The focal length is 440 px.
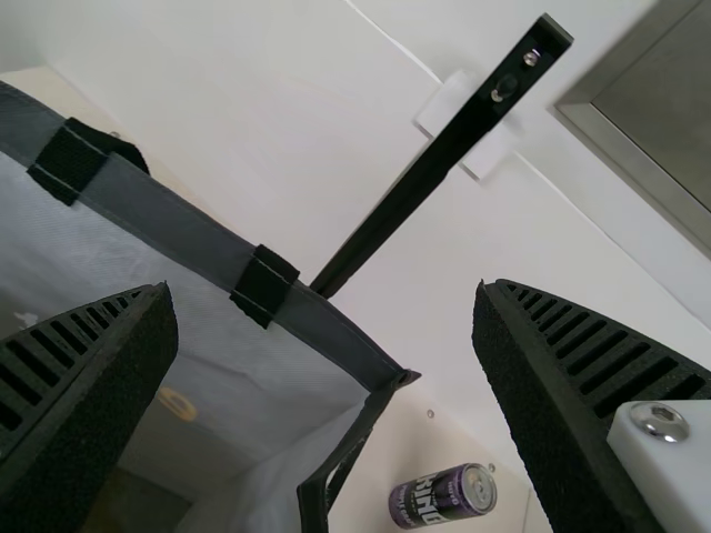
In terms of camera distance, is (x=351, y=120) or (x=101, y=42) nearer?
(x=351, y=120)

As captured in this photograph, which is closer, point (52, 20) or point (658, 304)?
point (658, 304)

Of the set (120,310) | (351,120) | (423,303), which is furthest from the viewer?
(423,303)

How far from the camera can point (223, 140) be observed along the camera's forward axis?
2.092 feet

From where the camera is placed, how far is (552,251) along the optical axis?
508 mm

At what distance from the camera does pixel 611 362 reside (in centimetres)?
7.7

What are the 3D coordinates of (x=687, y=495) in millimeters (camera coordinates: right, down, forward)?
(40, 28, 52)

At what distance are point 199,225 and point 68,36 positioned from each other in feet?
2.179

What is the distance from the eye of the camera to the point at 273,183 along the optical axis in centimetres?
63.9

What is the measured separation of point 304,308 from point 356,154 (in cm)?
36.6

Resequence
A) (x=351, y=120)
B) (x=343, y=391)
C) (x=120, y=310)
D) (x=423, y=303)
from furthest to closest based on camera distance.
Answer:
(x=423, y=303)
(x=351, y=120)
(x=343, y=391)
(x=120, y=310)

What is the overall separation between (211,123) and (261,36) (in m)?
0.158

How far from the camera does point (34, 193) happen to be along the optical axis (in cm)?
20.5

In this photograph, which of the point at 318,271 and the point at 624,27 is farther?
the point at 318,271

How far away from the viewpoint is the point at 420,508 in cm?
55.0

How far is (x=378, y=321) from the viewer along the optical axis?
697 millimetres

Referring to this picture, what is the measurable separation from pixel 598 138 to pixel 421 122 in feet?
0.801

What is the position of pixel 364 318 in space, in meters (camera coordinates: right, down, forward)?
(0.014, 0.084, 0.706)

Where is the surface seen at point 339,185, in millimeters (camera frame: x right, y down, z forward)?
(-23, -108, 592)

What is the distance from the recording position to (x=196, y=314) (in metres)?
0.239

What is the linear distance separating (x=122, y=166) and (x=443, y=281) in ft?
1.523

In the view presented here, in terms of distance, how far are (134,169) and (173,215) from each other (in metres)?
0.027

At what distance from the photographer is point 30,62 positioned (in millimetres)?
697
